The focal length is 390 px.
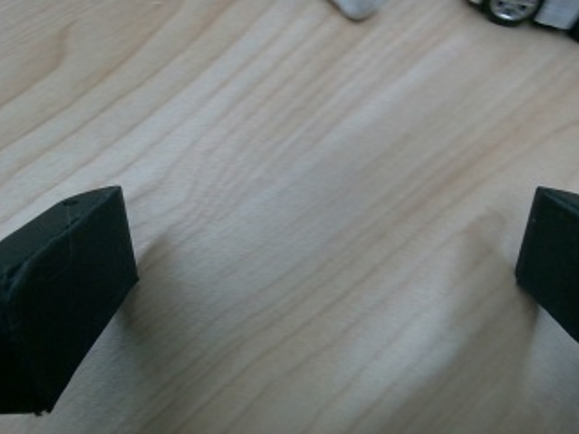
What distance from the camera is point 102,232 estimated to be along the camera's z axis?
7.3cm

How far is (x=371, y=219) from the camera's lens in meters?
0.10

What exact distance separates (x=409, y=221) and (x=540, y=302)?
0.03m

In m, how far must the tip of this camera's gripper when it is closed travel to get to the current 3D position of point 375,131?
0.03

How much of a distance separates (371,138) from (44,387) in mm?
90

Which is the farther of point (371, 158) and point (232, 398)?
point (371, 158)

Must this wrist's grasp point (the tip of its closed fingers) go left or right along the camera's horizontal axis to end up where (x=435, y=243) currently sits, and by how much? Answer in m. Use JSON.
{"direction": "right", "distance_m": 0.028}

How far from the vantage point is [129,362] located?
88mm

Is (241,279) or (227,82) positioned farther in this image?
(227,82)

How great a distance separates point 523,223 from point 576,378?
0.04m

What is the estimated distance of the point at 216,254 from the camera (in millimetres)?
97

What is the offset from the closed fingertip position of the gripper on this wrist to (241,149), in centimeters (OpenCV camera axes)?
(-2.1, -1.4, 0.0)

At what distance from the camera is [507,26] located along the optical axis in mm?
121

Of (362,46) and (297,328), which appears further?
(362,46)

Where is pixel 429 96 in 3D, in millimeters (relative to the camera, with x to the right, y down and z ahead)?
(41, -35, 112)

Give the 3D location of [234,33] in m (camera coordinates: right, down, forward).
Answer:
(-0.017, -0.058, 0.124)

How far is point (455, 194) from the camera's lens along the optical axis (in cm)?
10.0

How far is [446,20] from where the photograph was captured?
0.12 meters

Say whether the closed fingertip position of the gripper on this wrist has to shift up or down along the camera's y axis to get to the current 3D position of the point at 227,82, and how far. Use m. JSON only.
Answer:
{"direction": "up", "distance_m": 0.035}

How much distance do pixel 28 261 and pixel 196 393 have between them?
4.6 cm

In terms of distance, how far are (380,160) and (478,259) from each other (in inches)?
1.39

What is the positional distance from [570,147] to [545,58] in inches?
1.24

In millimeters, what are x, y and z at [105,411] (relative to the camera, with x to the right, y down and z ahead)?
(-39, 42, 84)

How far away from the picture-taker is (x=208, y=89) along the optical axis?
11.6cm

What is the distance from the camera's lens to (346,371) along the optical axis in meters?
0.09
